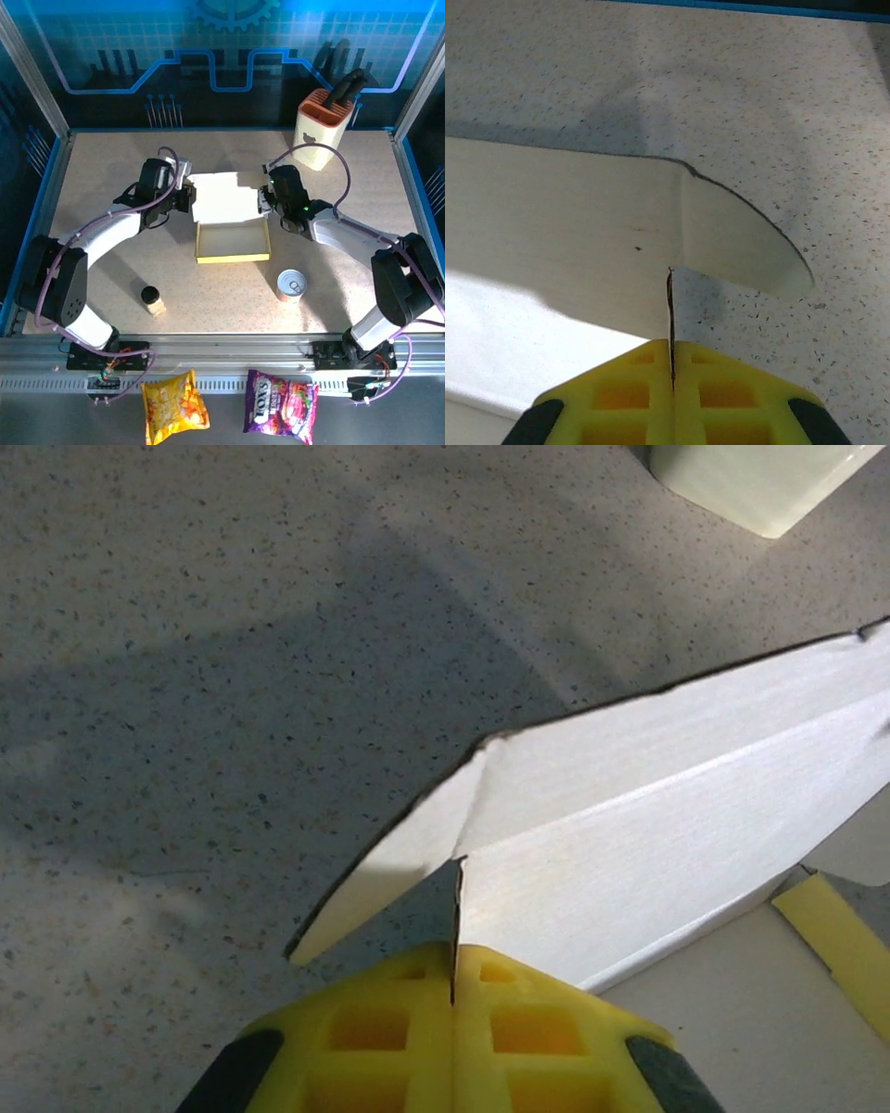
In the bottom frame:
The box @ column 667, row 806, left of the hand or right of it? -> It's right for the box @ column 667, row 806.
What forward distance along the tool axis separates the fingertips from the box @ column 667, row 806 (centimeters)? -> Around 3 cm forward.
